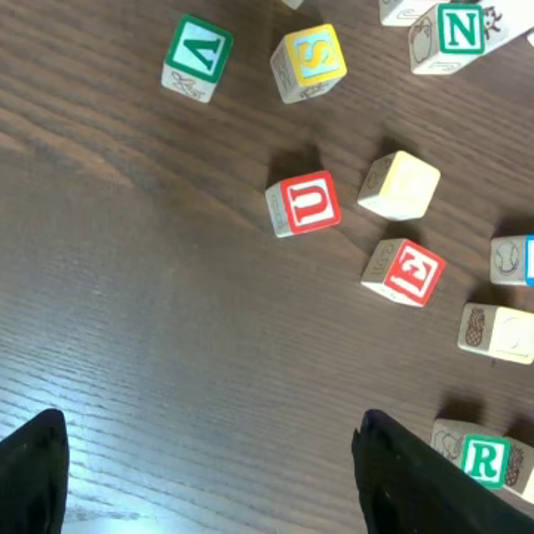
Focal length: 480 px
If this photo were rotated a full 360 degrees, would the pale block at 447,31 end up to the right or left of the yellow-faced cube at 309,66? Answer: Right
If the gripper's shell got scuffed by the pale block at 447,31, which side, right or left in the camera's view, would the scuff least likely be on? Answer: Left
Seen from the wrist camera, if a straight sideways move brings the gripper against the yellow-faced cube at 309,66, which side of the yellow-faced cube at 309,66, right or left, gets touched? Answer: Left
